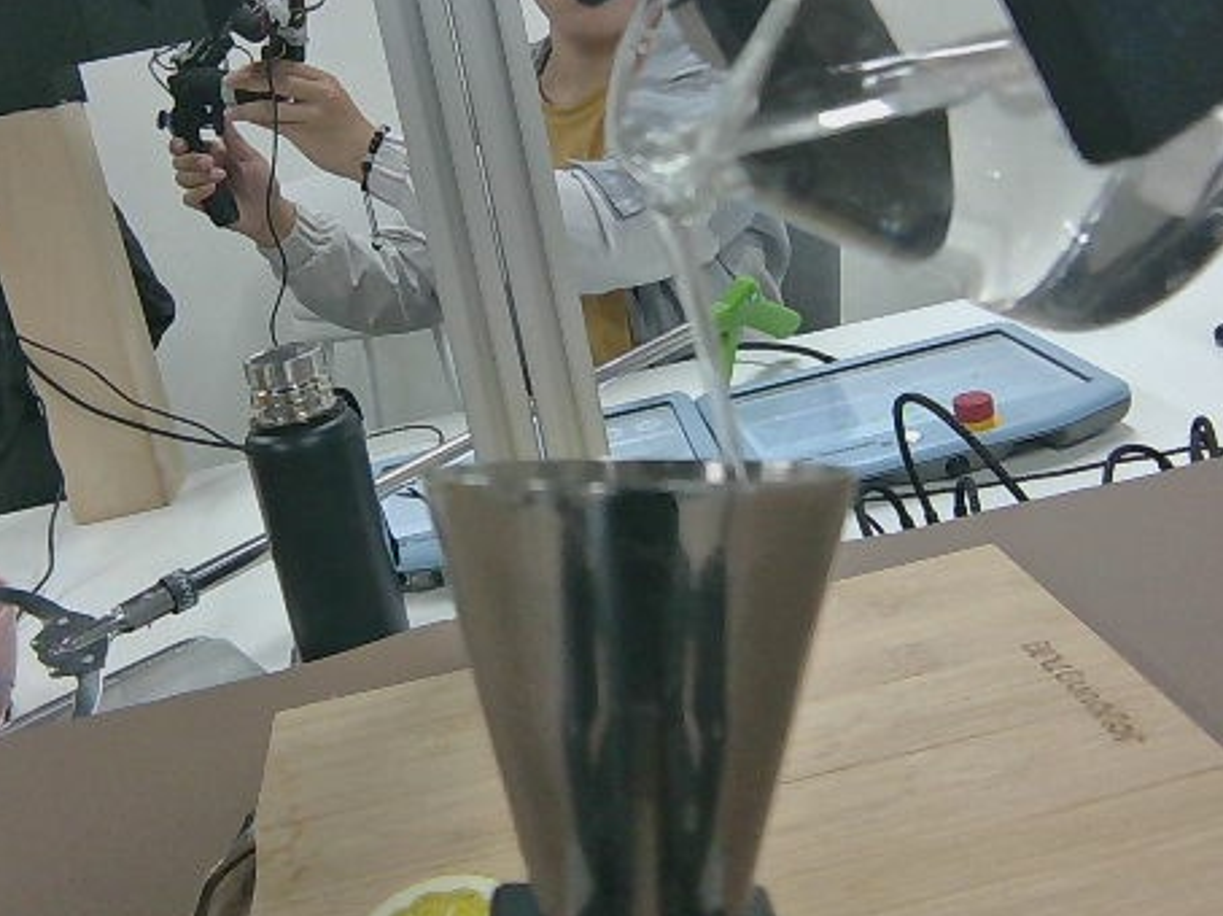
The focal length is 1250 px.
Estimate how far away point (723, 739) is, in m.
0.12
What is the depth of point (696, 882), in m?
0.12
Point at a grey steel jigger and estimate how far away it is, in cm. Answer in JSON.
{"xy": [637, 599], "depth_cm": 11.6}
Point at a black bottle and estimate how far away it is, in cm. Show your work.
Location: (308, 456)
Edge pixels: (263, 511), (373, 486)
Apparent size = √((373 - 263)² + (511 - 486)²) = 113 px
Physical size ≈ 6.6 cm
Depth = focal length × physical size / apparent size = 1250 × 6.6 / 113 = 73.0 cm
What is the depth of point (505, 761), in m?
0.13
